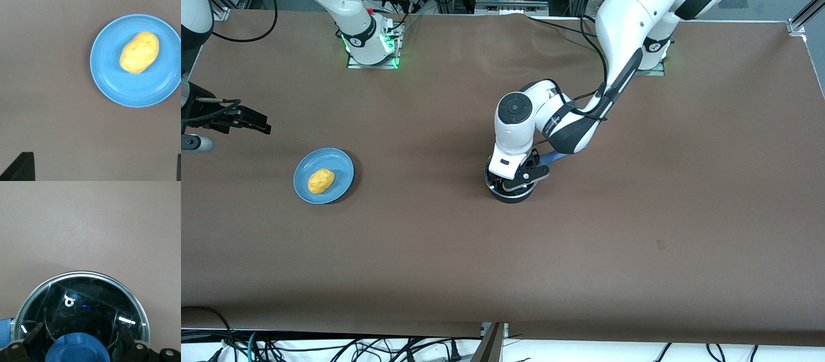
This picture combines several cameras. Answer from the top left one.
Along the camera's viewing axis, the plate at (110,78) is 54 centimetres out.
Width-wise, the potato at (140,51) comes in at 6 centimetres.
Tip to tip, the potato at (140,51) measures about 9 centimetres.
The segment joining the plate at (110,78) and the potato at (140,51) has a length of 10 centimetres.
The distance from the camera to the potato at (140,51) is 48 centimetres.
